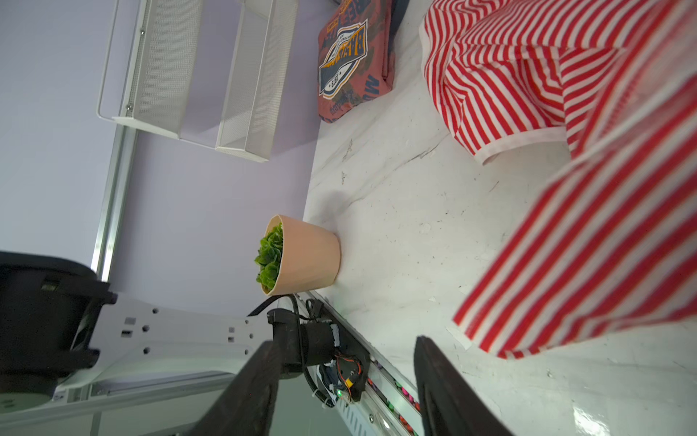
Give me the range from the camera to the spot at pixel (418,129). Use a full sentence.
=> Relative to the camera, the spot at pixel (418,129) sits at a depth of 13.9 inches.
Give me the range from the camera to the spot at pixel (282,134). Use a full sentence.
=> Relative to the camera, the spot at pixel (282,134) sits at a depth of 25.7 inches.
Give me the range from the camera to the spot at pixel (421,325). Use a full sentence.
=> Relative to the camera, the spot at pixel (421,325) sits at a depth of 11.7 inches.
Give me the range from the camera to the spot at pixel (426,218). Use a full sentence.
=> Relative to the camera, the spot at pixel (426,218) sits at a depth of 12.4 inches.
